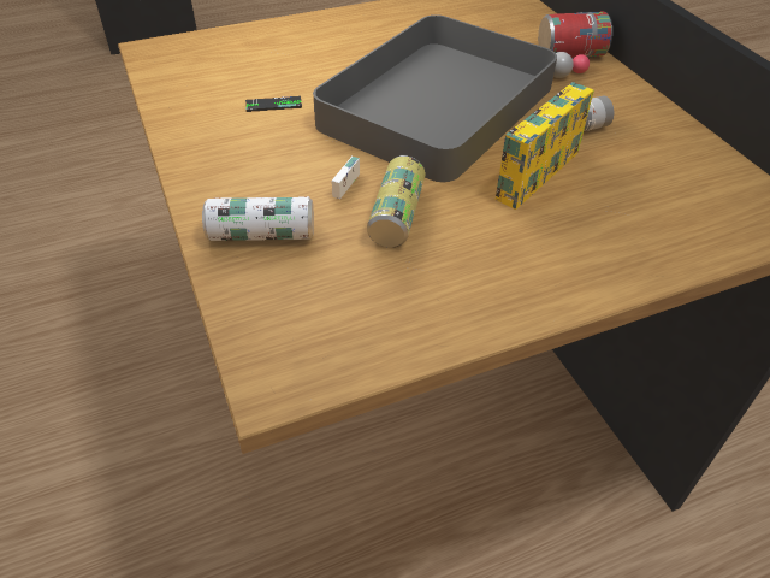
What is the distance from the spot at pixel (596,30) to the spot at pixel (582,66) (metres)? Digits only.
0.068
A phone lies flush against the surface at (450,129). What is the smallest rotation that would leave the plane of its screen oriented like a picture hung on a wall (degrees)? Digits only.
90
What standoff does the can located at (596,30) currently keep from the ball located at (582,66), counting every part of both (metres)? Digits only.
0.011
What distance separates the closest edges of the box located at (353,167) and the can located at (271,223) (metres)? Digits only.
0.055
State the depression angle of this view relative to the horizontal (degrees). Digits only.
46
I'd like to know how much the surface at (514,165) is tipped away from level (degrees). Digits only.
90
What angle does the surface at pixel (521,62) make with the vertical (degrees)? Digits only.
0
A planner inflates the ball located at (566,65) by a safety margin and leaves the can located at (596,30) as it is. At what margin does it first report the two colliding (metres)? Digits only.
0.014
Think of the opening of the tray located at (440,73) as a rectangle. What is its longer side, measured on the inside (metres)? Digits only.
0.343
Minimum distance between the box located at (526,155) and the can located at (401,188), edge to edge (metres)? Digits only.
0.099
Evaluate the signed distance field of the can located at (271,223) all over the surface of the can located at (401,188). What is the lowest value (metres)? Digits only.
0.068
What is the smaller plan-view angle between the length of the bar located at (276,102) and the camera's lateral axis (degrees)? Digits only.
9
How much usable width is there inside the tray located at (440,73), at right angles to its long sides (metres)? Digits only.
0.248
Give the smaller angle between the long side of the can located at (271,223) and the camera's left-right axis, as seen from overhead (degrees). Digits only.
2
